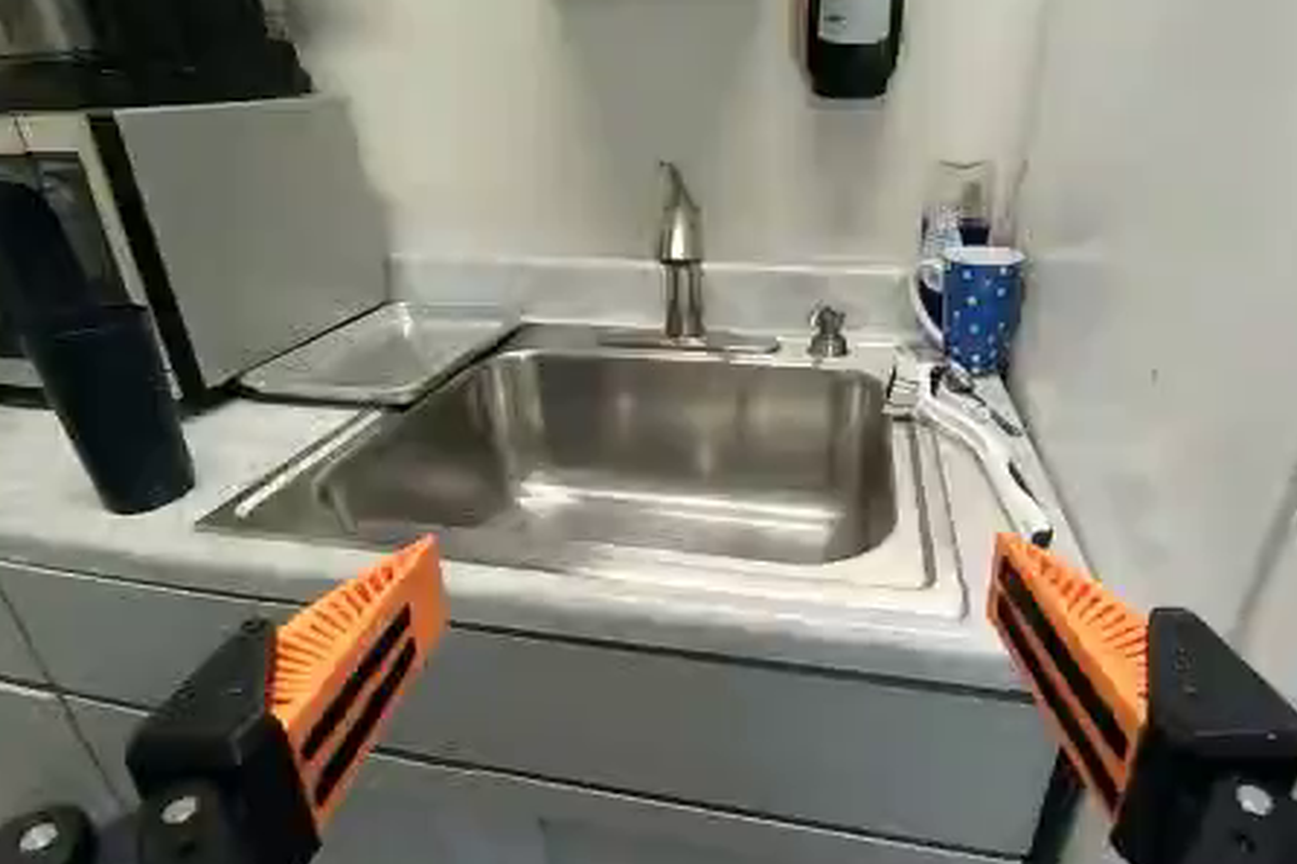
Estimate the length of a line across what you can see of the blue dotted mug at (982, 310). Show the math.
Real span: about 14.6 cm
Opposite edges: (979, 373), (985, 249)
Apparent span = sqrt((985 - 979)^2 + (373 - 249)^2) = 124 px
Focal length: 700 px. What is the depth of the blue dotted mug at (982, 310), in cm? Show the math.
Distance = focal length * real span / apparent span = 700 * 14.6 / 124 = 82.4 cm
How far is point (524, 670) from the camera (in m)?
0.528
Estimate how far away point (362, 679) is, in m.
0.142
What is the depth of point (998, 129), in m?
0.847
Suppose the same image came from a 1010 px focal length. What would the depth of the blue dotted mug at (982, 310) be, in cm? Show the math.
Distance = focal length * real span / apparent span = 1010 * 14.6 / 124 = 118.9 cm
